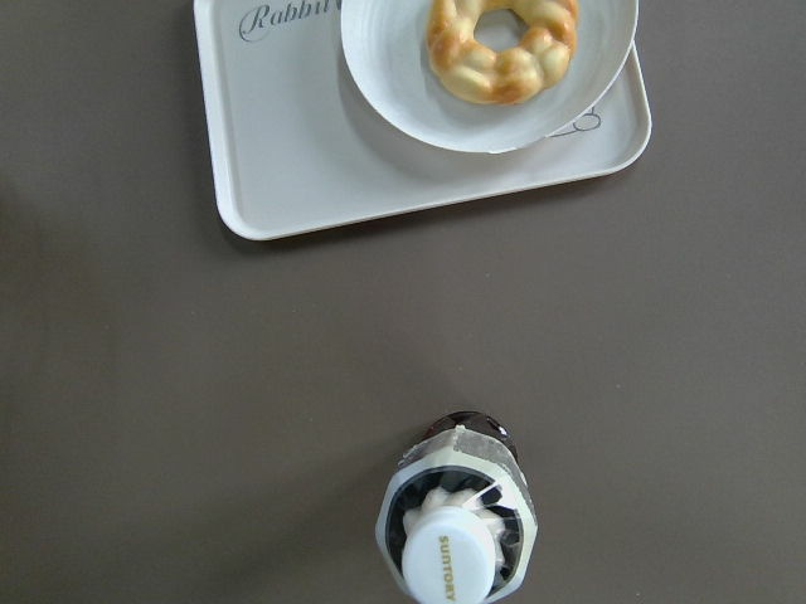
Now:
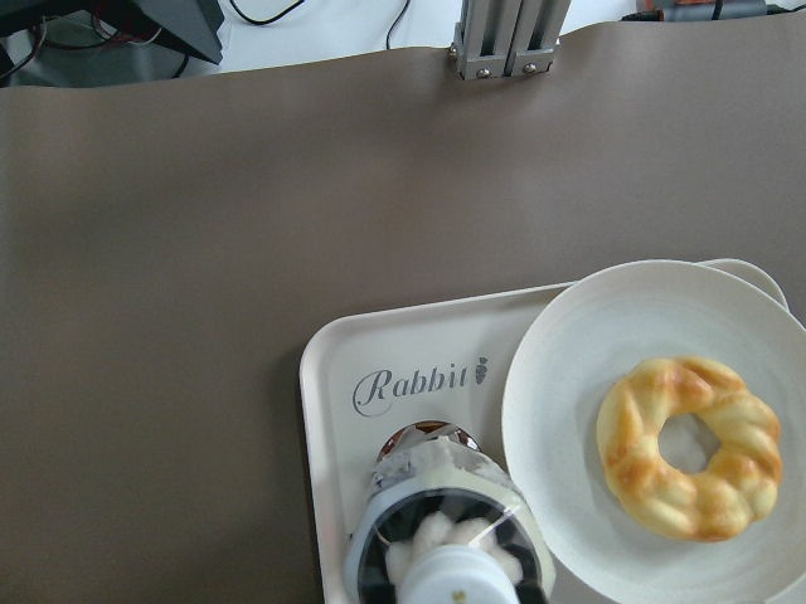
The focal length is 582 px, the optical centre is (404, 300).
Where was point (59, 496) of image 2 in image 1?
[29, 120]
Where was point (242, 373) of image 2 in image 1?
[155, 19]
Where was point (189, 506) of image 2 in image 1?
[120, 119]
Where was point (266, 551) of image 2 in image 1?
[176, 147]
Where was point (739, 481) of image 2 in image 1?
[533, 46]
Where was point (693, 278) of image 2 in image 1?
out of view
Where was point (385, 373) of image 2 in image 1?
[265, 7]
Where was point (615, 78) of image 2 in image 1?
out of view
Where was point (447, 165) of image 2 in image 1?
out of view
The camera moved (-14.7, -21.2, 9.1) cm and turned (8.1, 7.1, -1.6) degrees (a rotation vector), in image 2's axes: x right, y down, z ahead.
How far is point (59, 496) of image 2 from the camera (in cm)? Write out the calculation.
Same point in image 1: (29, 120)
Lens distortion: small
Corrected for the turn = (29, 120) rotated by (-8.1, -7.1, 1.6) degrees = (-61, 183)
Disparity in y = 183 - 496 = -313 px
Pixels from centre = 183 - 300 = -117 px
Depth = (focal length * move down - pixels from centre * move ahead) / disparity = (582 * (-21.2) - (-117) * 9.1) / (-313) = (-12338.4 - (-1064.7)) / (-313) = -11273.7 / (-313) = 36.0 cm
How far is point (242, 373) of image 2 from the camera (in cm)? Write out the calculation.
Same point in image 1: (155, 19)
Lens distortion: small
Corrected for the turn = (155, 19) rotated by (-8.1, -7.1, 1.6) degrees = (89, 93)
Disparity in y = 93 - 373 = -280 px
Pixels from centre = 93 - 300 = -207 px
Depth = (focal length * move down - pixels from centre * move ahead) / disparity = (582 * (-21.2) - (-207) * 9.1) / (-280) = (-12338.4 - (-1883.7)) / (-280) = -10454.7 / (-280) = 37.3 cm
